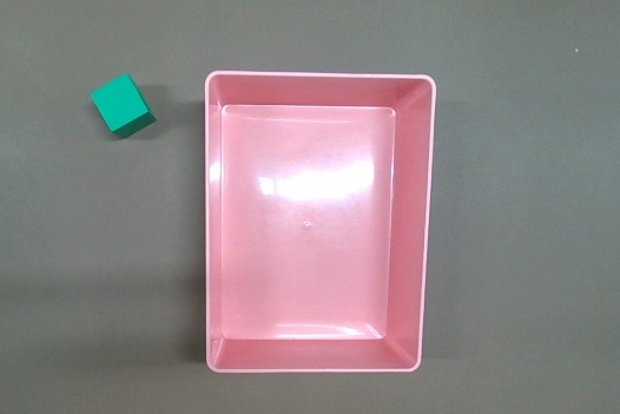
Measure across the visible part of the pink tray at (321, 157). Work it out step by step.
Physical size ≈ 31.9 cm
Edges: (320, 74), (320, 370)
Size in pixels = 370 − 74 = 296 px
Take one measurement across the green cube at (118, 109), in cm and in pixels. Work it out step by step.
Physical size ≈ 4.9 cm
Edges: (104, 118), (141, 96)
Size in pixels = √((141 − 104)² + (118 − 96)²) = 43 px
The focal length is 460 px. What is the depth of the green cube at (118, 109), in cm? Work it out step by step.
Distance from the camera = focal length × physical size ÷ size in pixels = 460 × 4.9 ÷ 43 = 52.4 cm
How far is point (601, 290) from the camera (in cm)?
60.2
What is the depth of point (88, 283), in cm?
58.7
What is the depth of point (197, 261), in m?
0.586
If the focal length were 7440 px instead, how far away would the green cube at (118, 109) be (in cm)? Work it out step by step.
Distance from the camera = focal length × physical size ÷ size in pixels = 7440 × 4.9 ÷ 43 = 847.8 cm
